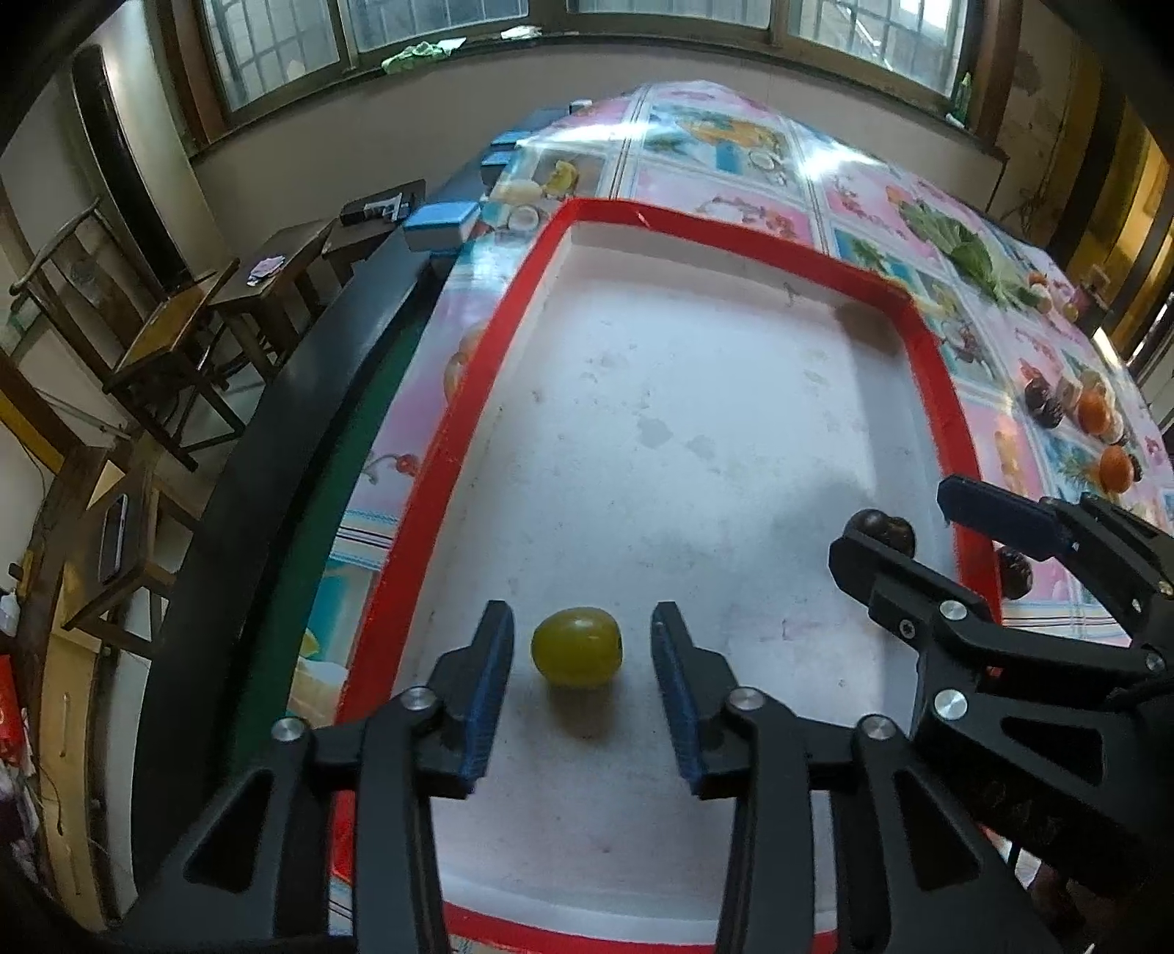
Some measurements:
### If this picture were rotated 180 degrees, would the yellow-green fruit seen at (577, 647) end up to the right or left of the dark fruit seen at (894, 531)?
Right

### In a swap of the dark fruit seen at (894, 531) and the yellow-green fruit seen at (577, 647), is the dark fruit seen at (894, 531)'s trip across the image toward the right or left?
Left

